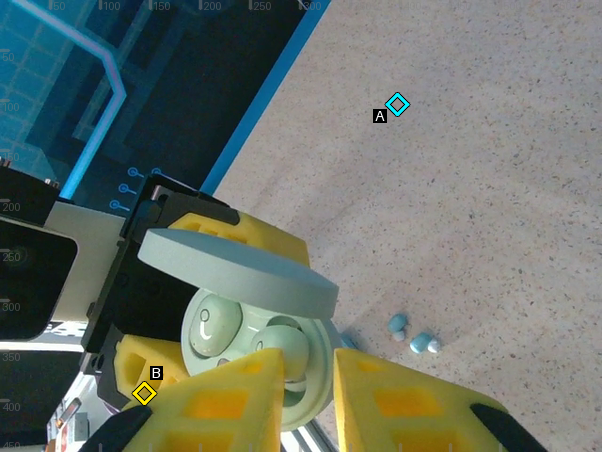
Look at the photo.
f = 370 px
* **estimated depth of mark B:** 132 mm.
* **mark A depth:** 487 mm.
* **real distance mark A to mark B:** 459 mm.
